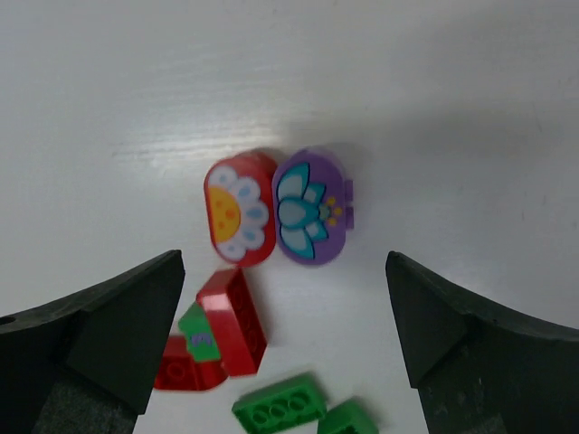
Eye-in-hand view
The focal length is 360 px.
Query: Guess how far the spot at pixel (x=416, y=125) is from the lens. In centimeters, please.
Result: 19.8 centimeters
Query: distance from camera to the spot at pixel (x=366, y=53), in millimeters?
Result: 192 millimeters
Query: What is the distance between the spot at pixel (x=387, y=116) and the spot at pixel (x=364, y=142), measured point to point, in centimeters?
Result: 1.9 centimeters
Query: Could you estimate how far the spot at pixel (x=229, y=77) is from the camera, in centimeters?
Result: 20.6 centimeters
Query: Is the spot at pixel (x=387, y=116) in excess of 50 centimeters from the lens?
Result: No
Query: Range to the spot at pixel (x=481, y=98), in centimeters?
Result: 19.0 centimeters
